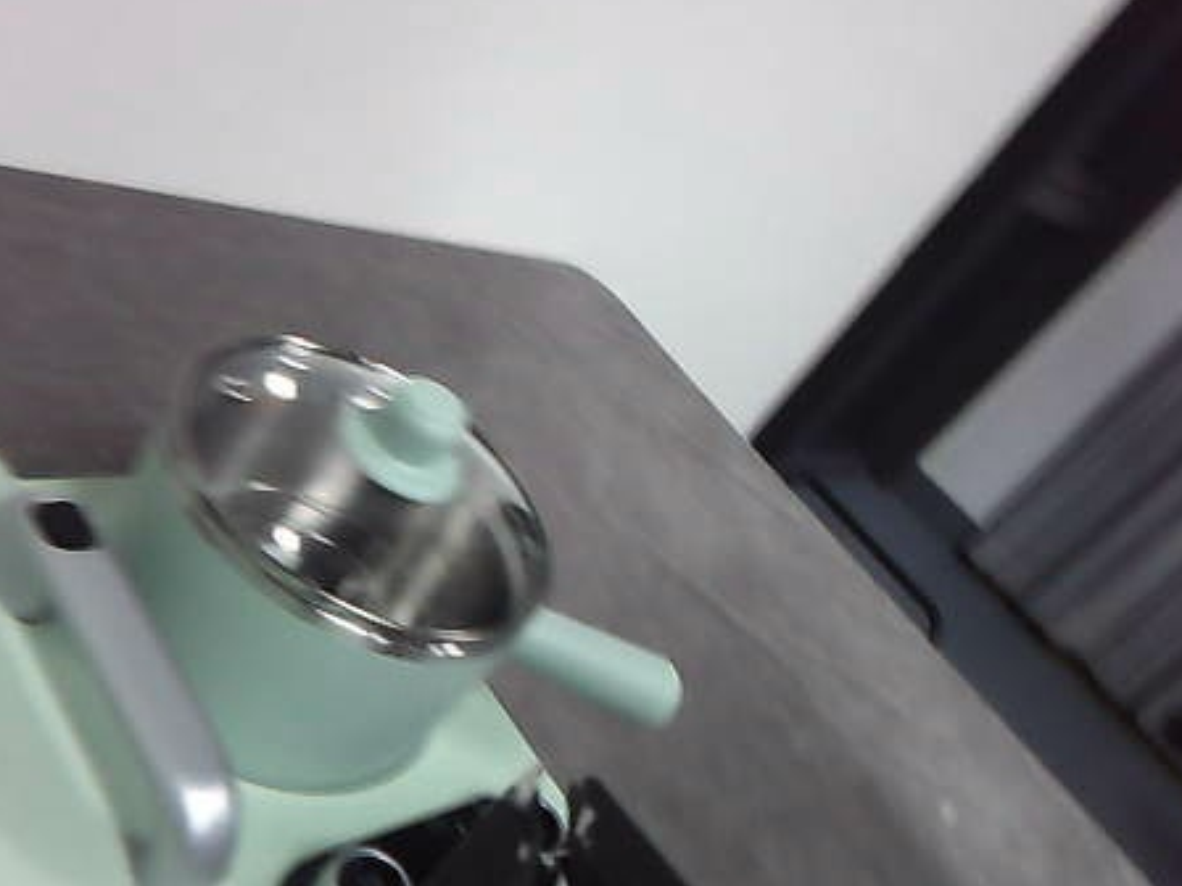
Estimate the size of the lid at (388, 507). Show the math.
Real span ≈ 15.4 cm
Endpoints: (179, 406), (545, 583)
Apparent span = √((545 − 179)² + (583 − 406)²) = 407 px
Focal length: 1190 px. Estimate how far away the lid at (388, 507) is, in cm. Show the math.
Distance = focal length × real span / apparent span = 1190 × 15.4 / 407 = 45.0 cm
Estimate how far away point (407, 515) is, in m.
0.43
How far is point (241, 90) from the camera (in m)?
0.79
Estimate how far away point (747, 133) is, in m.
1.17
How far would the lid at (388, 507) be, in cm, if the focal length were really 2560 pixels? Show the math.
Distance = focal length × real span / apparent span = 2560 × 15.4 / 407 = 96.9 cm
